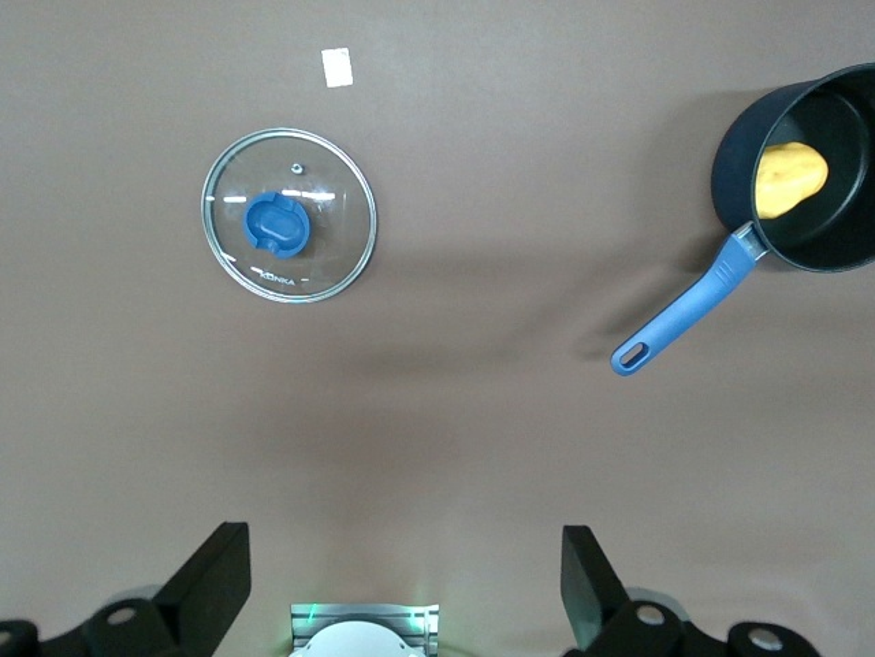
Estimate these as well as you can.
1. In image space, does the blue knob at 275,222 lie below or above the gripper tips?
The blue knob at 275,222 appears above the gripper tips in the frame.
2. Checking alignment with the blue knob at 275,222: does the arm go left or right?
Left, no doubt.
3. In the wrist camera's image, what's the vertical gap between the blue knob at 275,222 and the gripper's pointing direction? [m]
0.135 m up relative to the gripper axis.
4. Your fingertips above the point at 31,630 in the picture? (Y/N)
Y.
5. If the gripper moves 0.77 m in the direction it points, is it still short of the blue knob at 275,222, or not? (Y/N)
N
